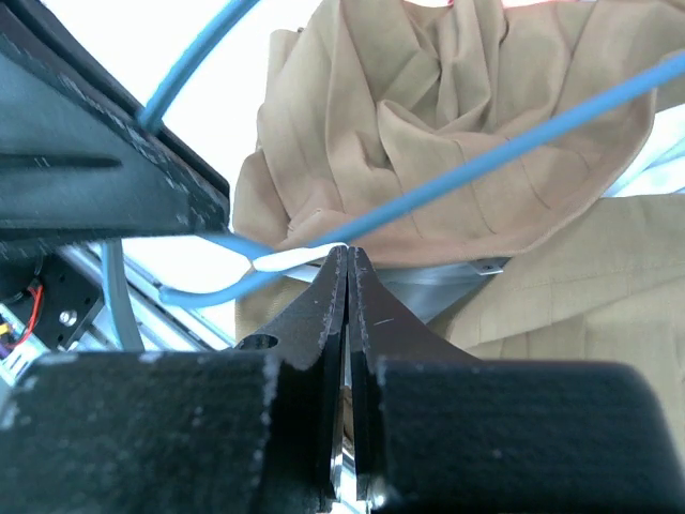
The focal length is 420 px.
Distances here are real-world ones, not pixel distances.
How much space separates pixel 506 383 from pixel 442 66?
378 millimetres

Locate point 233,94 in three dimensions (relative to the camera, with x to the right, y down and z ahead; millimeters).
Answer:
(-120, -174, 440)

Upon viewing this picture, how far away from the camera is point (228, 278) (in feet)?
1.240

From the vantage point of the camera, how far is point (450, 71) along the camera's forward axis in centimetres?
35.6

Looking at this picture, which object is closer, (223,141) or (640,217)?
(640,217)

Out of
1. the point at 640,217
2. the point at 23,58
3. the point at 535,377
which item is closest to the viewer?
the point at 535,377

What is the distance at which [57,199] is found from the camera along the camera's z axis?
0.408 ft

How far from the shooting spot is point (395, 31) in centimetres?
36.6

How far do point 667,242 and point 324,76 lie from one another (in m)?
0.296

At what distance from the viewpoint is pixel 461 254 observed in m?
0.334

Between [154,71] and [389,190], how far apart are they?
13.10 inches

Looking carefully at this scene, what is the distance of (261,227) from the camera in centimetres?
36.3

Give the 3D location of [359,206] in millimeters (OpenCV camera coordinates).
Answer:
(10, -44, 345)

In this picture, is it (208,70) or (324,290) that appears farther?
(208,70)

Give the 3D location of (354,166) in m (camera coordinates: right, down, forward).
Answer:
(0.006, -0.077, 0.348)

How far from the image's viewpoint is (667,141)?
28.6 cm

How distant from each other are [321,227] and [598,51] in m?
0.263

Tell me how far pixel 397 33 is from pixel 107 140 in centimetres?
31.7

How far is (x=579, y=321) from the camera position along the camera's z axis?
0.292m

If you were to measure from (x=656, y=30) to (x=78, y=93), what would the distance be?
1.286 feet

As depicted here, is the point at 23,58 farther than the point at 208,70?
No

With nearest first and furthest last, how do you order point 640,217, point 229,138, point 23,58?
point 23,58 < point 640,217 < point 229,138

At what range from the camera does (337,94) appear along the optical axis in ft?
1.192
